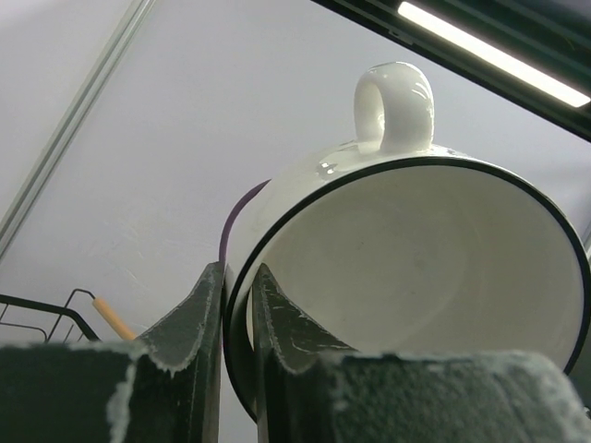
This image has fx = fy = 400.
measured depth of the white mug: 16.0 cm.
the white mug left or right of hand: Right.
